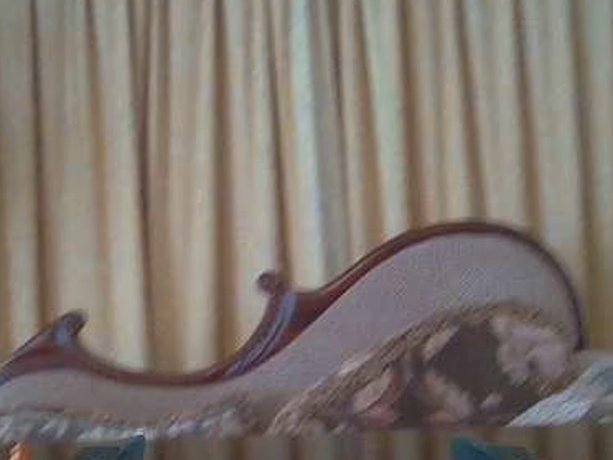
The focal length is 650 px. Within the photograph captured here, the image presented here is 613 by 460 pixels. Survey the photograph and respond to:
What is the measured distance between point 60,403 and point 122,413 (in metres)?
0.174

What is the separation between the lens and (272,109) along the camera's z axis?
90.70 inches

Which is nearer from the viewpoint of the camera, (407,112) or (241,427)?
(241,427)

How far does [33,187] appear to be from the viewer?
7.552ft

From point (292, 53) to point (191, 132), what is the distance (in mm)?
444

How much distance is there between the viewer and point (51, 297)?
2.271 metres

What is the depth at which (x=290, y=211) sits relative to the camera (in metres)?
2.268

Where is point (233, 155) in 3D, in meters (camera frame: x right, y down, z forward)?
(-0.262, -0.259, 2.312)

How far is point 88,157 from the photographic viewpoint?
2.313 m

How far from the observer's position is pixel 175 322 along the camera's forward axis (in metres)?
2.265

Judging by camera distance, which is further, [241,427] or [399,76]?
[399,76]

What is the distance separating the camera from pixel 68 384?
1651 millimetres

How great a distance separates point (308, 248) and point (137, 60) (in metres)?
0.907

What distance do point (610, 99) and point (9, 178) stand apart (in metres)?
2.130

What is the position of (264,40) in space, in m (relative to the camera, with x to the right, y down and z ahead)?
(-0.151, -0.658, 2.327)

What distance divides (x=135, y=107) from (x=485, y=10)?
1264mm

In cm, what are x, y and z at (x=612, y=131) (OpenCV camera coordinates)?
(104.3, -33.3, 231.3)

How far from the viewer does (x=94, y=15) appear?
234.8cm

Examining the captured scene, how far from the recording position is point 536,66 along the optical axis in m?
2.334

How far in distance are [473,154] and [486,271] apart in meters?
0.755

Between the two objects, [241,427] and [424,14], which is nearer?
[241,427]
